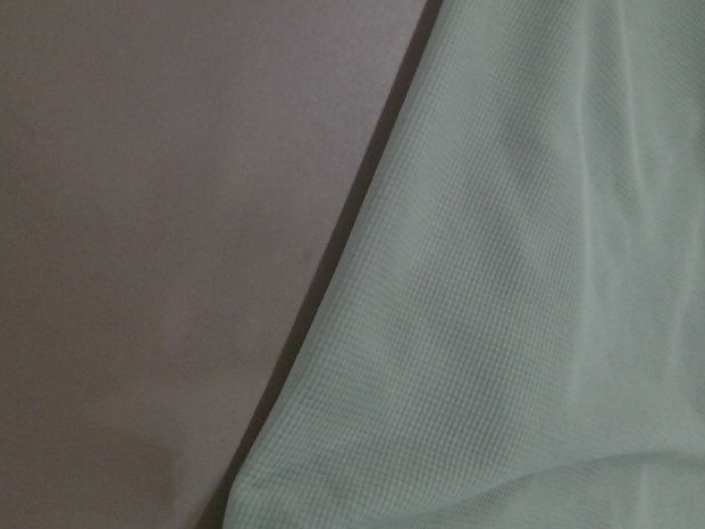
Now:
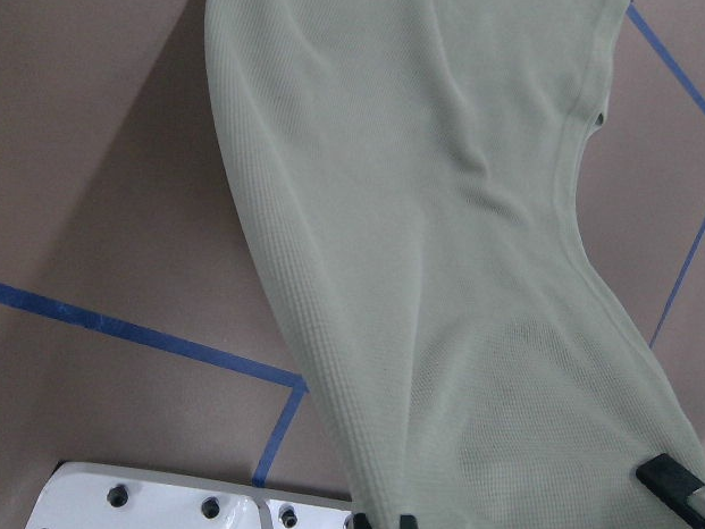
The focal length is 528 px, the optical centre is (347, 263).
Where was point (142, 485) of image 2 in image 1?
out of view
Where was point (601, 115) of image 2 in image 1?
out of view
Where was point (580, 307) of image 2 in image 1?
out of view
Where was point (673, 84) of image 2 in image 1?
out of view
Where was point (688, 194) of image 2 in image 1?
out of view
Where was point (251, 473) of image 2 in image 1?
out of view
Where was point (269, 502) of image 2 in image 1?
out of view
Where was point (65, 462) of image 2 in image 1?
out of view
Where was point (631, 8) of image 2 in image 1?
out of view
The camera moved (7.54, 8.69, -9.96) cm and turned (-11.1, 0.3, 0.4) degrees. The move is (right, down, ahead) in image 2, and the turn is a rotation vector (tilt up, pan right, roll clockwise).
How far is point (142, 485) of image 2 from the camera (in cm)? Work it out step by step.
In image 1: out of view, so can't triangulate
Depth by eye ≈ 30.3 cm
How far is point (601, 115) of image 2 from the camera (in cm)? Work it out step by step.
In image 1: out of view, so can't triangulate
Depth by eye ≈ 44.6 cm
